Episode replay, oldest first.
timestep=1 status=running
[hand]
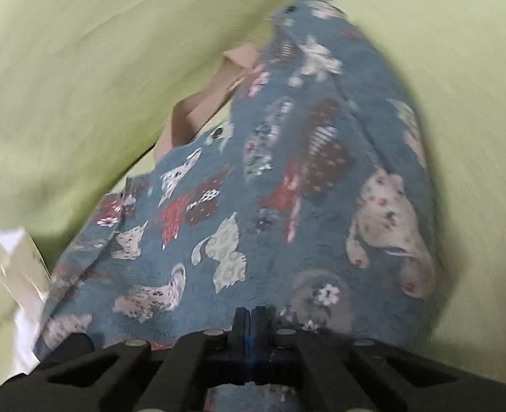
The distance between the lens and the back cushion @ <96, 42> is 16 in.
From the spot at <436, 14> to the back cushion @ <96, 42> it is 16 in.
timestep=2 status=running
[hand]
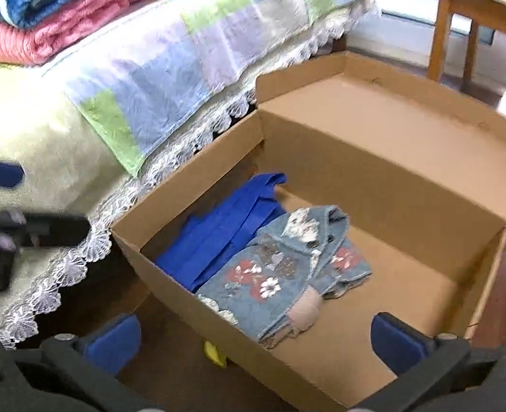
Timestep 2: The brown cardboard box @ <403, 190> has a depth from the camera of 13 in.
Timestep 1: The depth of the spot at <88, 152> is 21 in.
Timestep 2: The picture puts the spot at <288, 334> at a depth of 12 in.
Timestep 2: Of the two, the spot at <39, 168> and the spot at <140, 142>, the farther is the spot at <140, 142>.
